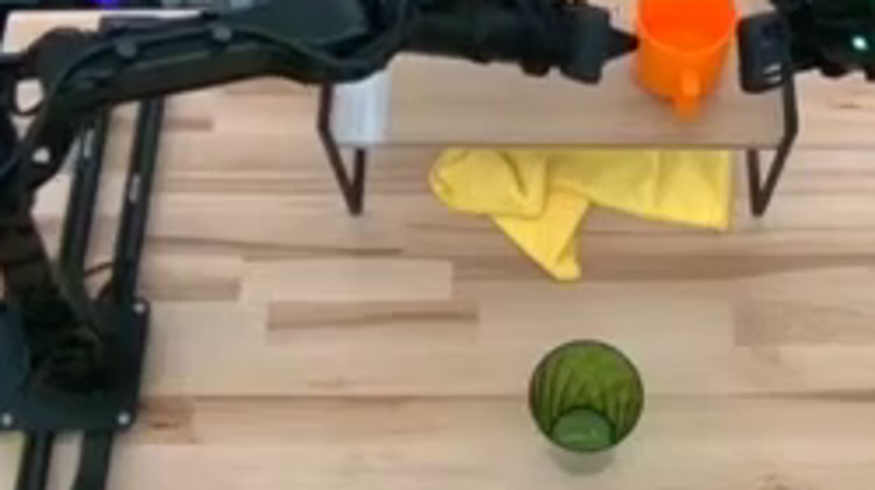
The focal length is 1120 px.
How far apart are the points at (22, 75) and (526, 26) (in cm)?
34.9
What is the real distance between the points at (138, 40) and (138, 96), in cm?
3.7
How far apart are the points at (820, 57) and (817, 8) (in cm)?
3.9
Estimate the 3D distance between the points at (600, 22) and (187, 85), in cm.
28.6
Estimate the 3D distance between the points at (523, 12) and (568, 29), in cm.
5.4
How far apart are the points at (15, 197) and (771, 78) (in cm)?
51.6
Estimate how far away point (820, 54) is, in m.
0.833
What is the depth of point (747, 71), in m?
0.804
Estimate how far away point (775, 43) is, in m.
0.799
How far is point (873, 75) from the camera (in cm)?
80.1
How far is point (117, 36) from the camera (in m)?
0.711
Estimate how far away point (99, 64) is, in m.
0.695
